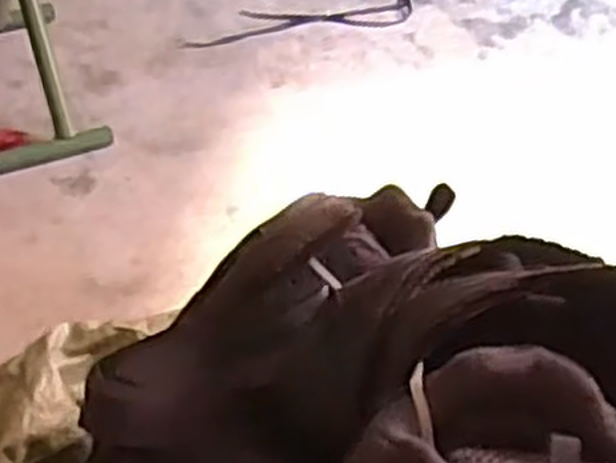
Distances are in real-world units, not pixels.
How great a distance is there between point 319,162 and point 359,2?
1.036ft

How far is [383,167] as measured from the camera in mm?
1174

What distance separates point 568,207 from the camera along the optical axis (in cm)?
134.0

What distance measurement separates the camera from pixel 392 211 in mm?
641

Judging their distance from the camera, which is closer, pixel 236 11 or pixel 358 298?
pixel 358 298

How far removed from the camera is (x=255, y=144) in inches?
46.76

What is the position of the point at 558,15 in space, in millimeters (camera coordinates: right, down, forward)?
(361, -311, 1392)

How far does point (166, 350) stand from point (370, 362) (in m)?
0.150

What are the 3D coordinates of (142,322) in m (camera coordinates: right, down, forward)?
(-0.141, 0.077, 0.830)

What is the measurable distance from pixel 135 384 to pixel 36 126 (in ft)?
2.299

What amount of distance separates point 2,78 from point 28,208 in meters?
0.250

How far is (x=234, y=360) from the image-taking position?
21.55 inches

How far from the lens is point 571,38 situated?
1363mm

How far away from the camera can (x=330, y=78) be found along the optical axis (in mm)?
1275

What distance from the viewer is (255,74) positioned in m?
1.282

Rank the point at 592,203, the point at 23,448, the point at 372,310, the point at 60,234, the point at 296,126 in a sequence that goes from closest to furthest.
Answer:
1. the point at 372,310
2. the point at 23,448
3. the point at 60,234
4. the point at 296,126
5. the point at 592,203

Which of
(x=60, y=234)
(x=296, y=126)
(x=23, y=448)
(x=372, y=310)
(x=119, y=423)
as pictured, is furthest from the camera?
(x=296, y=126)

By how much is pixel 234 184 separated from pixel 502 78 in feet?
1.378

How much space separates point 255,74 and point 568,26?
46.0cm

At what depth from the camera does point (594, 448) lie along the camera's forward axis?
1.249 ft

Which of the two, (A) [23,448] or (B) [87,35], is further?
(B) [87,35]

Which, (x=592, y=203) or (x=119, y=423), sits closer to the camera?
(x=119, y=423)

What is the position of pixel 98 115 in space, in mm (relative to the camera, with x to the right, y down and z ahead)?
(-255, -141, 1191)
